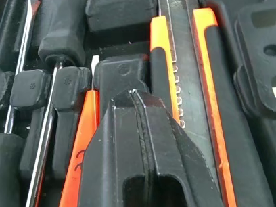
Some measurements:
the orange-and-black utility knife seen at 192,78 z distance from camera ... 11 centimeters
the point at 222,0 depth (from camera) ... 11 centimeters
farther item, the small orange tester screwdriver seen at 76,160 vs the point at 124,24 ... the point at 124,24
